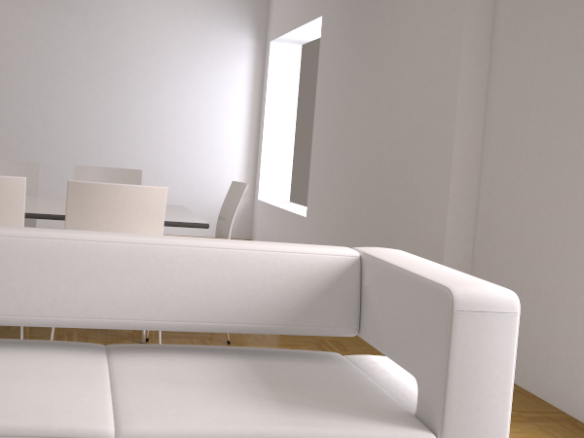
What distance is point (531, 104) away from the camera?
4654 millimetres

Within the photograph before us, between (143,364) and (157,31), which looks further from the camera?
(157,31)

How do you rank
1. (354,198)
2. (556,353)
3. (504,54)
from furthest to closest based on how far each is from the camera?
(354,198) > (504,54) > (556,353)

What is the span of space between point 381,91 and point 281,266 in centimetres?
408

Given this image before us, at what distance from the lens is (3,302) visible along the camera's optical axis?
238 cm

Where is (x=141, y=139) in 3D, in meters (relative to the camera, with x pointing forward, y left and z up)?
(10.39, 1.83, 0.96)

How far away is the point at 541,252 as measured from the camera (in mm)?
4490

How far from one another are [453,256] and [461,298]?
323 centimetres

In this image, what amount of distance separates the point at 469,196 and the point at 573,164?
3.37 feet

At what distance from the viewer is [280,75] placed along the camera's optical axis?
34.4 feet

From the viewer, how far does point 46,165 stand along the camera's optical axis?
10.2 meters

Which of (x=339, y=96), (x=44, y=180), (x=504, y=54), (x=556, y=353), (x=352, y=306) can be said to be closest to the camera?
(x=352, y=306)

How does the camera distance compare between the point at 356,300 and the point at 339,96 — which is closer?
the point at 356,300

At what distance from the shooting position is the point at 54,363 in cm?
230

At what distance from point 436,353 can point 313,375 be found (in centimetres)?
46

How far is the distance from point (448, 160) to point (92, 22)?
624 centimetres

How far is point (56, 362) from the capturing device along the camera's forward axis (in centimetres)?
232

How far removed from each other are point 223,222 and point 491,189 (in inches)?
63.8

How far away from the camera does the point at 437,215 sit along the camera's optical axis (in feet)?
17.5

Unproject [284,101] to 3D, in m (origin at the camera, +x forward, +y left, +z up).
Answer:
(10.53, 0.09, 1.44)

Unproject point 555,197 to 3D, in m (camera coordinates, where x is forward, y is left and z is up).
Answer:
(4.39, -1.32, 0.11)

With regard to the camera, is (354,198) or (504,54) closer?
(504,54)

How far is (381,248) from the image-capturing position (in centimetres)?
277
